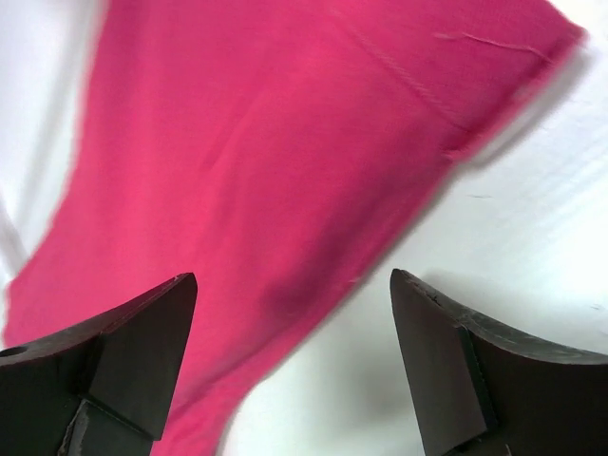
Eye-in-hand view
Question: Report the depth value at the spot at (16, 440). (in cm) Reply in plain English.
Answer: The depth is 6.1 centimeters.

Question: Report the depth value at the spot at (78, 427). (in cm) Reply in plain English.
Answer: The depth is 7.3 centimeters.

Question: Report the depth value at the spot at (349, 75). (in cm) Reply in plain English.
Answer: The depth is 16.2 centimeters.

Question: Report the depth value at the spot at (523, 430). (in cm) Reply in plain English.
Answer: The depth is 6.2 centimeters.

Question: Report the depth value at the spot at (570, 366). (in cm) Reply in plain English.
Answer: The depth is 4.9 centimeters.

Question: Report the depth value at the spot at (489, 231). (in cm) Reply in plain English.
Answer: The depth is 14.5 centimeters.

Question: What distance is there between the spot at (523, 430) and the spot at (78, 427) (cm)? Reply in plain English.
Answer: Close to 8.2 centimeters.

